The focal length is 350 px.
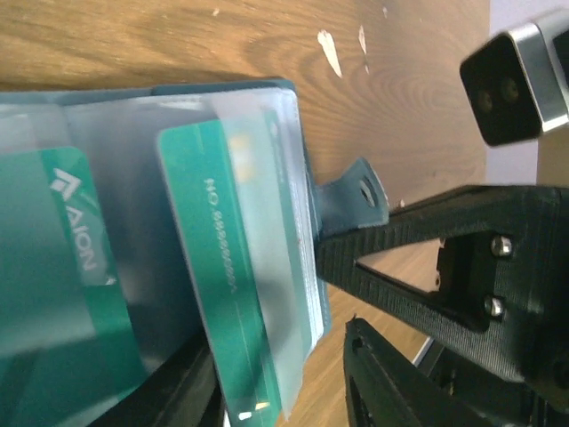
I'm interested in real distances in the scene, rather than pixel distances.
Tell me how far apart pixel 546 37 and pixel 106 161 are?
0.466ft

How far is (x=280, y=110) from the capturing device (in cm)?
10.6

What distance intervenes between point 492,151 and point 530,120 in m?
0.424

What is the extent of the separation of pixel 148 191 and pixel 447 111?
0.991ft

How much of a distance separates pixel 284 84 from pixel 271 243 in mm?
58

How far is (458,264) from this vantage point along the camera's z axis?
14.5 centimetres

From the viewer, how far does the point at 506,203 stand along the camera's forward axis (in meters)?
0.113

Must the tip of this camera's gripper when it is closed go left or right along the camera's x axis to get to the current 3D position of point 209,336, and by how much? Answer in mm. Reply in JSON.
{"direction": "left", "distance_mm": 18}

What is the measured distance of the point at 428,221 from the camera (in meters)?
0.121

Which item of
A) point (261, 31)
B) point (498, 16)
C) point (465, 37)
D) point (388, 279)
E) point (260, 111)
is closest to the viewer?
point (260, 111)

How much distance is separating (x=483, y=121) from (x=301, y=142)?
94 millimetres

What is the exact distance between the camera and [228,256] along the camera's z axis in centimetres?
8.6

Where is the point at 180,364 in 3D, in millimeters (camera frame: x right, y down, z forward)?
(-21, 30, 70)

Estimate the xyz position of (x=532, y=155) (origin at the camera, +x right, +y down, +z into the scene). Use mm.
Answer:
(355, -88, 491)

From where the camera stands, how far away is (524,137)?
0.135 meters

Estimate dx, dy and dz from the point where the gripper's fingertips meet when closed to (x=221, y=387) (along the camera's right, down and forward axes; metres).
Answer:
(-0.016, 0.008, -0.009)

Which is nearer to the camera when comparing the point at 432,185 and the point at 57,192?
the point at 57,192

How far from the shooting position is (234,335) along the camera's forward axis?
0.290 ft

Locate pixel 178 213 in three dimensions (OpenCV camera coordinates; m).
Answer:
(-0.022, -0.001, 0.073)

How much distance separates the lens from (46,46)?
0.225 ft

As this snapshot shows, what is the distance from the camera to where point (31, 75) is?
0.067m

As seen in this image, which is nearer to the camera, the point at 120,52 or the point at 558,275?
the point at 120,52

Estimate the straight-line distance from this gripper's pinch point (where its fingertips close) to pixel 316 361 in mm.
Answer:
68

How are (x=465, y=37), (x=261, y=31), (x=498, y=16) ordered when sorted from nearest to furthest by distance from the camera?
(x=261, y=31)
(x=465, y=37)
(x=498, y=16)

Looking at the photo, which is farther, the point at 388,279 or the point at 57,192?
the point at 388,279

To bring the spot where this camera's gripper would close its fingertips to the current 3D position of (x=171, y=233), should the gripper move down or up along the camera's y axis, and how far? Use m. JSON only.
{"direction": "up", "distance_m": 0.030}

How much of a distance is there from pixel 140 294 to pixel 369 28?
0.171 metres
